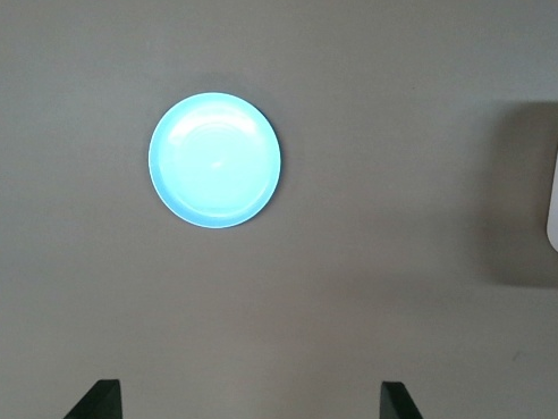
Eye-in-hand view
how wide would u say the light blue plate at [214, 161] is ~0.184m
Say the depth of the light blue plate at [214, 161]. ~0.618m
